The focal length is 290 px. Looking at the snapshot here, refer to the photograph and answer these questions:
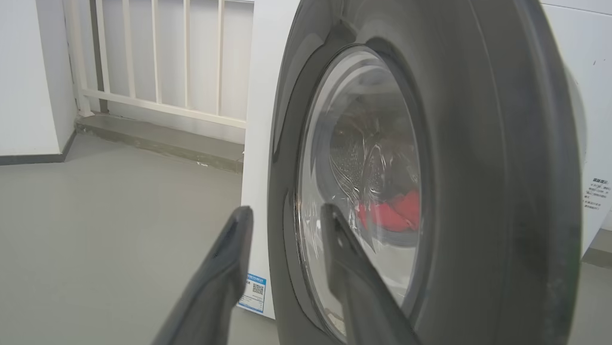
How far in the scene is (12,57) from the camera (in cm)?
112.9

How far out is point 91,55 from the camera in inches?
63.98

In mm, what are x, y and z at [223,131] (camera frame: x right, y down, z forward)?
(-460, -223, 1617)

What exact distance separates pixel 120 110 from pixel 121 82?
0.20m

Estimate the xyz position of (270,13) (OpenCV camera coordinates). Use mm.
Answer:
(-56, -248, 460)

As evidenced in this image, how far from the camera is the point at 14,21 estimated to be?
3.580 ft

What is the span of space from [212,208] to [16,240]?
1.981 feet

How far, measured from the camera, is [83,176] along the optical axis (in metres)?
1.26

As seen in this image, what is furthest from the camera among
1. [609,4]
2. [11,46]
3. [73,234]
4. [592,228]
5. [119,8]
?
[119,8]

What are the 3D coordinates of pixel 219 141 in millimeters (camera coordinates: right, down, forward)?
(-486, -172, 1634)

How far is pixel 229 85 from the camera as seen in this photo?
57.78 inches

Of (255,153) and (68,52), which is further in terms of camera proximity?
(68,52)

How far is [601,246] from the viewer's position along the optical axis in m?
1.16

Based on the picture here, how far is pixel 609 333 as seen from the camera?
2.623 ft

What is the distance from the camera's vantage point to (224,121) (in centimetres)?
151.6

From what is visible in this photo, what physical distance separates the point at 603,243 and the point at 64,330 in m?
1.85

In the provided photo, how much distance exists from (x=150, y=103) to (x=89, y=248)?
100.5 centimetres

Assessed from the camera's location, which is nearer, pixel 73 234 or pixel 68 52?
pixel 73 234

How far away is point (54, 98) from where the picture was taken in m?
1.32

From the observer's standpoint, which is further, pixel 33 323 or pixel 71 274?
pixel 71 274

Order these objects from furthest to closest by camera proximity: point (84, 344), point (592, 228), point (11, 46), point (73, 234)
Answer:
point (11, 46) > point (73, 234) > point (84, 344) > point (592, 228)

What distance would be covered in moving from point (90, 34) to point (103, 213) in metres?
1.16

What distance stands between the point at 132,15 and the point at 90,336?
1532 mm
